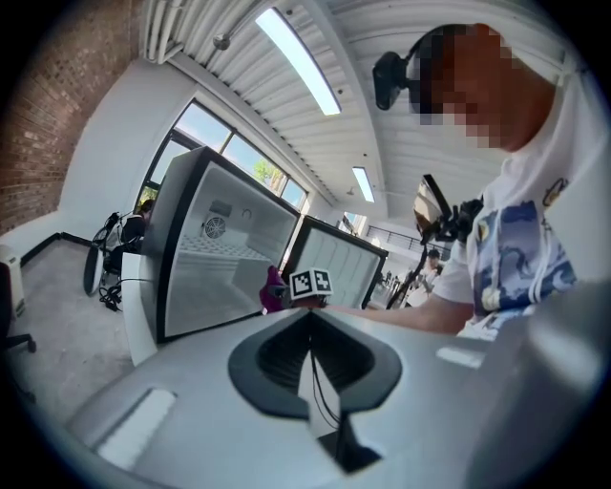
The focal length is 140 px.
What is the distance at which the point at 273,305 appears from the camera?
38.2 cm

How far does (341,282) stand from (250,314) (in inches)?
14.92

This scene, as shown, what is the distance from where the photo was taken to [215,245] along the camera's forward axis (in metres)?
0.411

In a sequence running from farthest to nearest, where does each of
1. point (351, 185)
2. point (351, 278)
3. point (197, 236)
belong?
point (351, 185), point (351, 278), point (197, 236)

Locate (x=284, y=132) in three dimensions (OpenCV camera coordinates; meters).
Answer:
(-0.436, -1.982, 2.219)

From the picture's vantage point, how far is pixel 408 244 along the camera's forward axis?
3.448 m

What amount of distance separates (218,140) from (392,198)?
3712mm

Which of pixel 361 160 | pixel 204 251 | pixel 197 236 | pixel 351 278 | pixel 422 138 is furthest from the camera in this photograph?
pixel 361 160

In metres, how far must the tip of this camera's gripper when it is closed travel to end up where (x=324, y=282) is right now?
0.227

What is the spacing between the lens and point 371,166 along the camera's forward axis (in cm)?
231.5

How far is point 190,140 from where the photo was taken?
1.564 metres

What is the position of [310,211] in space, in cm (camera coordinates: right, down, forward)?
(4.9, -82.8, 393.1)

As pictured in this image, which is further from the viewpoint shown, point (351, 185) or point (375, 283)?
point (351, 185)

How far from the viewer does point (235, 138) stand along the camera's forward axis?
6.856 ft

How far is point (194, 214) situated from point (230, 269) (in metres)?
0.299

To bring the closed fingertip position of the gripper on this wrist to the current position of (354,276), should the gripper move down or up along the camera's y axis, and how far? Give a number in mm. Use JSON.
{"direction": "down", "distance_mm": 94}

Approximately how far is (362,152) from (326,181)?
166.7cm

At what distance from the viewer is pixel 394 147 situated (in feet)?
5.363

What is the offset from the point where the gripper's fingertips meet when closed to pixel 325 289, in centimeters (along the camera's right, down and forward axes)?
(2.9, 6.0, 21.0)

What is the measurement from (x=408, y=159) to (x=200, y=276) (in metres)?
2.632

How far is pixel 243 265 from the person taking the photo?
0.597 metres

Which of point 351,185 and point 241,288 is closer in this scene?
point 241,288

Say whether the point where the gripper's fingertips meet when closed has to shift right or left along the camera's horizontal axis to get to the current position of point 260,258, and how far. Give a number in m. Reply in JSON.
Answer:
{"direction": "left", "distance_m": 0.185}

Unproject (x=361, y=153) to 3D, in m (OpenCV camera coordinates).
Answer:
(0.871, -1.466, 2.091)

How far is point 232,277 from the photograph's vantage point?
605 millimetres

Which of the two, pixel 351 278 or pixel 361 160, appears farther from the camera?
pixel 361 160

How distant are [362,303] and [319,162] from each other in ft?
9.932
